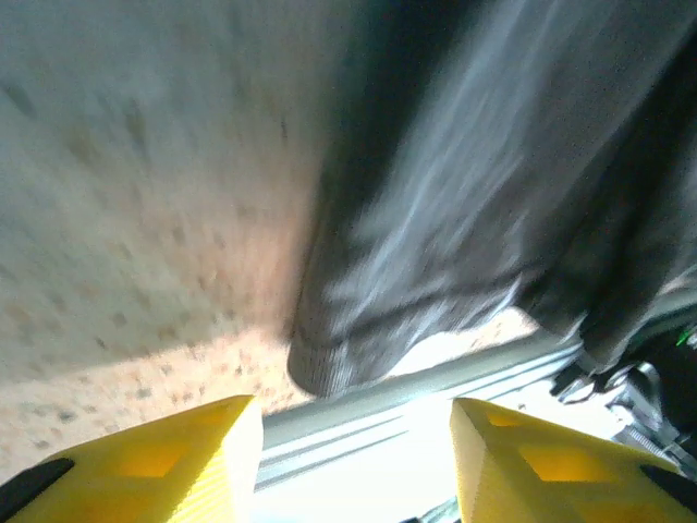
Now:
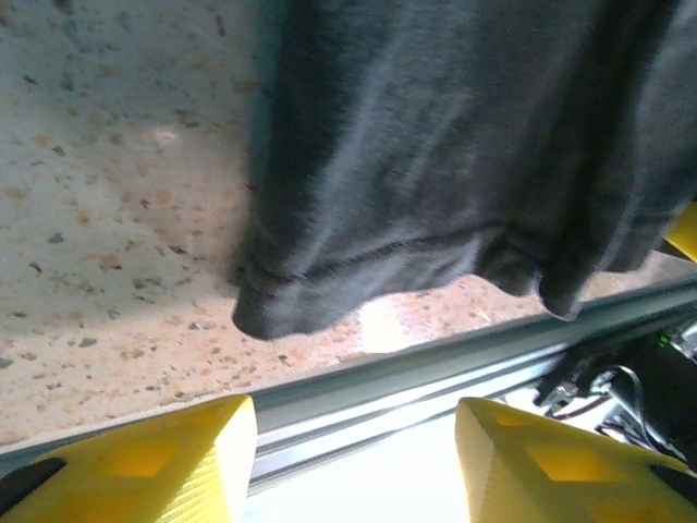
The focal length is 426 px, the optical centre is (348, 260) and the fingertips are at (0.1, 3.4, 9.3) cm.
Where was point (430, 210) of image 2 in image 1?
[475, 264]
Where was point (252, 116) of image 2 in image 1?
[308, 201]
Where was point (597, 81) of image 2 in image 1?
[647, 145]
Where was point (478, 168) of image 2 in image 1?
[523, 224]
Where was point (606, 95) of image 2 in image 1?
[654, 159]
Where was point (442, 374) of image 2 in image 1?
[464, 378]
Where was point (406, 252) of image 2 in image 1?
[448, 300]
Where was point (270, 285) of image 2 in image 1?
[321, 353]
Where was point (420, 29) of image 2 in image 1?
[486, 118]
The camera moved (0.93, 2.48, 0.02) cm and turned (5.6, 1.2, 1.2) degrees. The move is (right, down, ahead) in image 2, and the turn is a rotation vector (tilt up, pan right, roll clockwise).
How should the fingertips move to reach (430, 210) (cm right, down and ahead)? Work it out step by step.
In image 1: (475, 264)
Lens distortion: small
With the camera's turn undone = (475, 264) rotated by (-5.6, -1.2, -1.2) degrees = (466, 303)
Shift in y = 303 - 210 = 93 px
Pixels from centre = 303 - 260 = 43 px
Depth = (focal length · move down - pixels from centre · move ahead) / shift = (426 · 2.48 - 43 · 0.02) / 93 = (1056.48 - 0.86) / 93 = 1055.62 / 93 = 11.4 cm
Right of the camera = (x - centre x) · depth / focal length = (430 - 348) · 11.4 / 426 = 2.2 cm
Down from the camera = (y - centre y) · depth / focal length = (210 - 260) · 11.4 / 426 = -1.3 cm
Offset = (right, down, depth) - fingertips = (2.2, -1.3, 11.4) - (0.1, 3.4, 9.3) = (2.1, -4.7, 2.1) cm
Would the fingertips close on that exact spot? no
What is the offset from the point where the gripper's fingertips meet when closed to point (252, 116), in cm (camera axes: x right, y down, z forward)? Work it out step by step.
In image 1: (308, 201)
Lens distortion: small
With the camera's turn undone = (308, 201) rotated by (-5.6, -1.2, -1.2) degrees = (299, 244)
Shift in y = 244 - 116 = 128 px
Pixels from centre = 244 - 260 = -16 px
Depth = (focal length · move down - pixels from centre · move ahead) / shift = (426 · 2.48 - (-16) · 0.02) / 128 = (1056.48 - (-0.32)) / 128 = 1056.8 / 128 = 8.3 cm
Right of the camera = (x - centre x) · depth / focal length = (252 - 348) · 8.3 / 426 = -1.9 cm
Down from the camera = (y - centre y) · depth / focal length = (116 - 260) · 8.3 / 426 = -2.8 cm
Offset = (right, down, depth) - fingertips = (-1.9, -2.8, 8.3) - (0.1, 3.4, 9.3) = (-2.0, -6.2, -1.0) cm
Would the fingertips close on that exact spot? no
